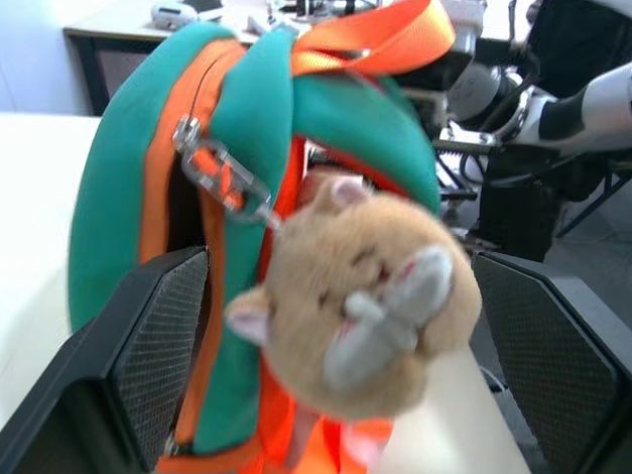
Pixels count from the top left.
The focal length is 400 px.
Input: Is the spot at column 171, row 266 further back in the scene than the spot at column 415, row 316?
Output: No
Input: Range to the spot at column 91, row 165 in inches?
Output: 5.1
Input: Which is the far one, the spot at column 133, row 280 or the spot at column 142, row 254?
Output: spot at column 142, row 254
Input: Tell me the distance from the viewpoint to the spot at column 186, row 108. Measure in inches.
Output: 5.1
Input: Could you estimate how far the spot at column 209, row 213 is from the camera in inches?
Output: 5.1
